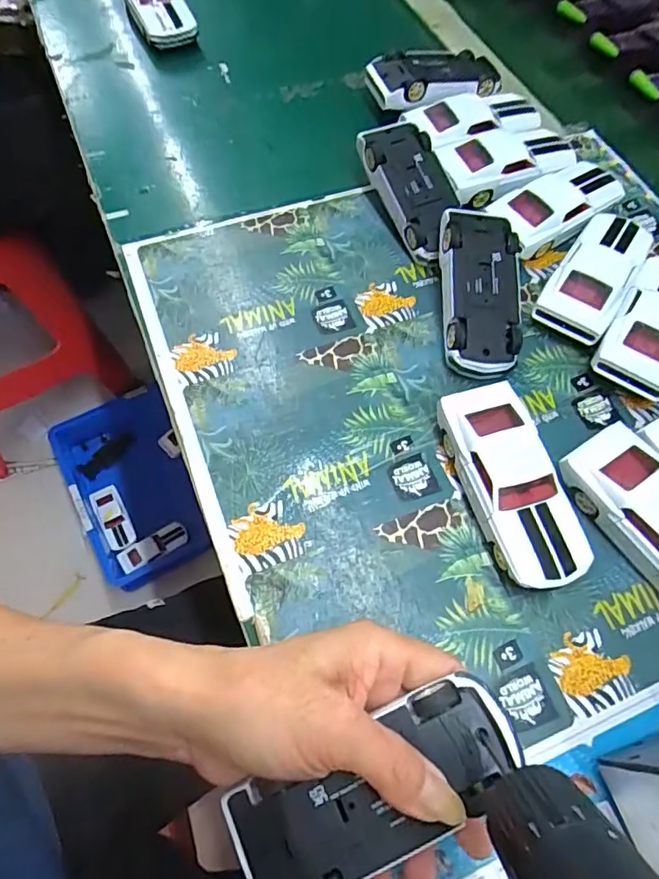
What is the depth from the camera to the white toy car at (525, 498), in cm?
33.2
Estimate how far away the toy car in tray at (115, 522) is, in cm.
106.8
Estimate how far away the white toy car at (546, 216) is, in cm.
44.3
